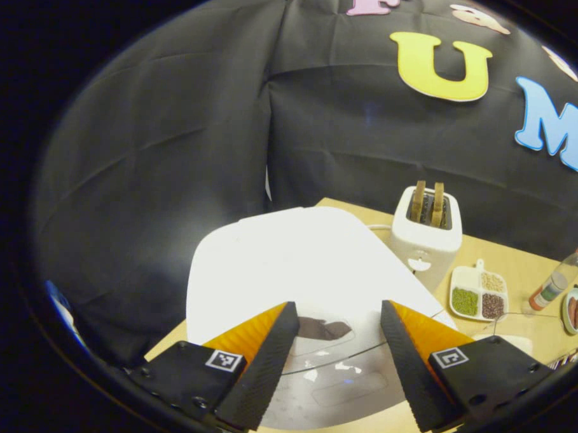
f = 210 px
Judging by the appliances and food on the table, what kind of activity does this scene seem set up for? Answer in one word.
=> Cooking
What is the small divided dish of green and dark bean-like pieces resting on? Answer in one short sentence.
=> The divided dish is resting on the light wooden table.
What's the range from the camera to the point at <289, 247> (millimeters)? Number only.
=> 253
Compute the depth of the white toaster located at <426, 235> in camera coordinates. Use millimeters. Number only.
=> 291
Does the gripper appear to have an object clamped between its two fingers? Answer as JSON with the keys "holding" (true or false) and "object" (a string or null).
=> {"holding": false, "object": null}
